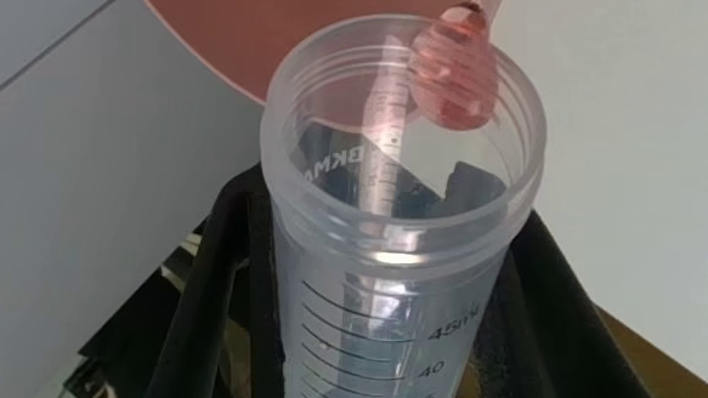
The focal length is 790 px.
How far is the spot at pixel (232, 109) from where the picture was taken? 69.2 centimeters
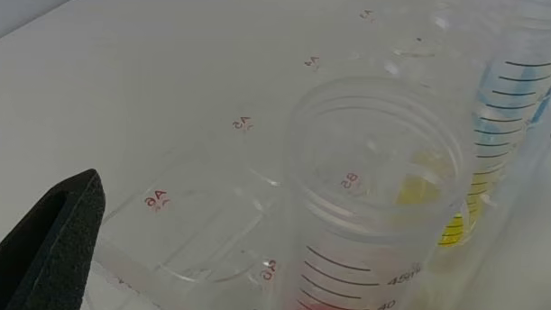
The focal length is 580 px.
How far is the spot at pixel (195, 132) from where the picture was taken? 27.8 centimeters
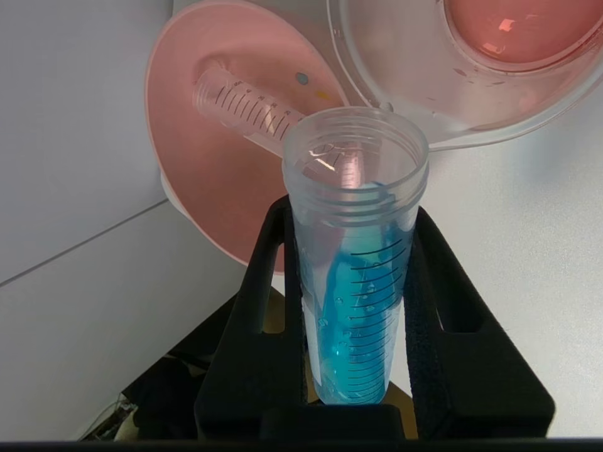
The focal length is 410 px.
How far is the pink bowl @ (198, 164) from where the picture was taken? 27.8 centimeters
